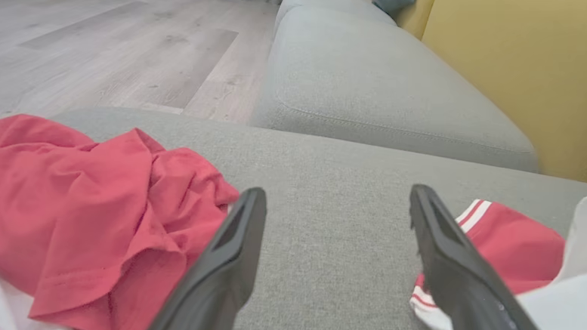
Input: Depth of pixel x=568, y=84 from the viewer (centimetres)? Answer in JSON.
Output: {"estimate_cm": 67.3}
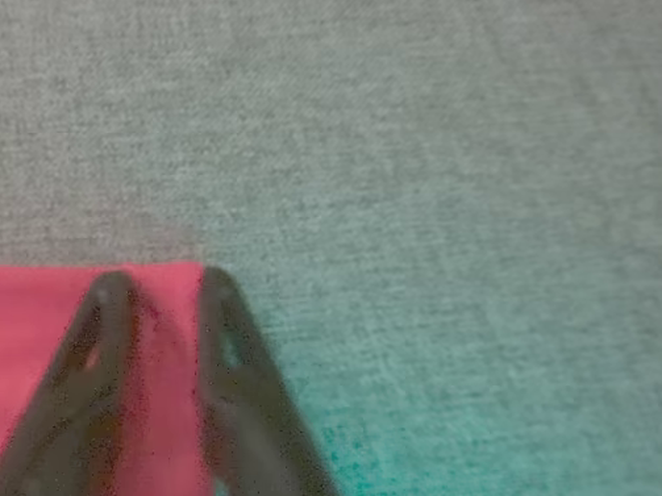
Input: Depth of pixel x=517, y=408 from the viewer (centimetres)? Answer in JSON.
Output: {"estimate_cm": 11.0}
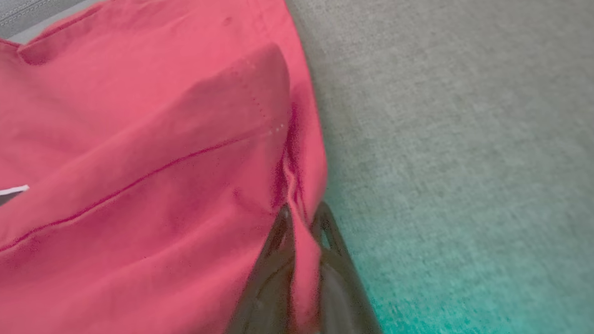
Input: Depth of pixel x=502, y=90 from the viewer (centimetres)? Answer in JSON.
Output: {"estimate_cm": 11.3}
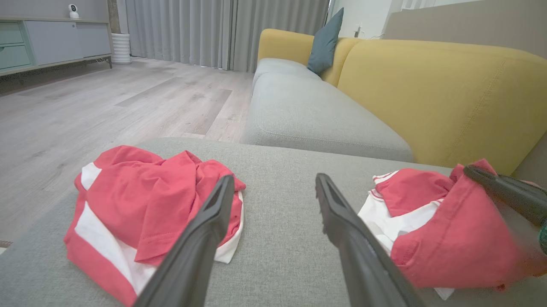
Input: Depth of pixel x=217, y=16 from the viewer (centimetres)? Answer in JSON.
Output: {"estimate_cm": 305.3}
